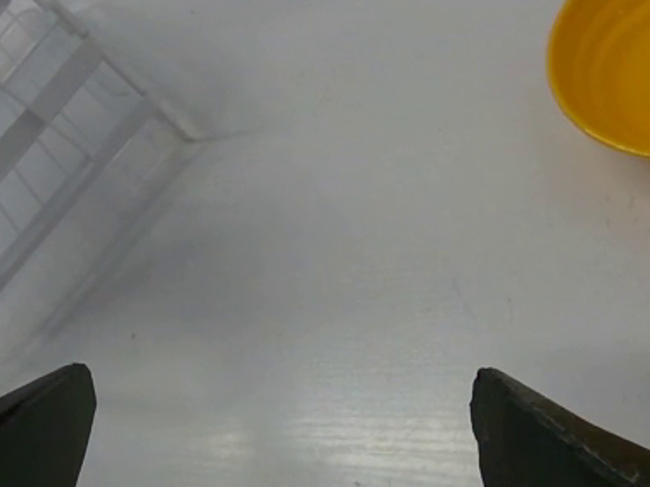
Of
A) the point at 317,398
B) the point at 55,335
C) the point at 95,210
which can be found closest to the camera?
the point at 317,398

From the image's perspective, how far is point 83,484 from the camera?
39.7 cm

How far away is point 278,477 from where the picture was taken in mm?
345

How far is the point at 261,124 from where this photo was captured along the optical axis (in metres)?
0.461

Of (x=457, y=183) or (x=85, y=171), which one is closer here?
(x=457, y=183)

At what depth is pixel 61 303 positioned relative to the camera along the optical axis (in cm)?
47.2

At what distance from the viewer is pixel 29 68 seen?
614mm

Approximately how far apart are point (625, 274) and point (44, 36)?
53.7 centimetres

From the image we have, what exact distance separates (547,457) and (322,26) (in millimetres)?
419

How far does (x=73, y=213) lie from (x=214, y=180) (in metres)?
0.129

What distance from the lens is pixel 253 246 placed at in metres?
0.420

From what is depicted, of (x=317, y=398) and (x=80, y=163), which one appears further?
(x=80, y=163)

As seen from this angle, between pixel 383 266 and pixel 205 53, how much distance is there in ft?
0.813

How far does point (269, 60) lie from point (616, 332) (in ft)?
0.988

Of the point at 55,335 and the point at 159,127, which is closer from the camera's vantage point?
the point at 55,335

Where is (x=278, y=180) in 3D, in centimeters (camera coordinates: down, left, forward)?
(-4.0, 3.0, 43.3)

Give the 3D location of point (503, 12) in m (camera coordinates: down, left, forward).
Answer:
(-0.137, -0.106, 0.413)

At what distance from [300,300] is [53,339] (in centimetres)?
19.7

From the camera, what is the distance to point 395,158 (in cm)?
40.2

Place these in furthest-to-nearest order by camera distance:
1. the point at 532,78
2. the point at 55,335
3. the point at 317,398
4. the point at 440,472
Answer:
the point at 55,335 → the point at 532,78 → the point at 317,398 → the point at 440,472

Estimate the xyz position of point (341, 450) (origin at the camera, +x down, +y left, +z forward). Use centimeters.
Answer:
(10.7, -0.8, 33.7)

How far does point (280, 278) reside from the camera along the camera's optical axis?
0.400m

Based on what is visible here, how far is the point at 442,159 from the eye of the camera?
387 mm
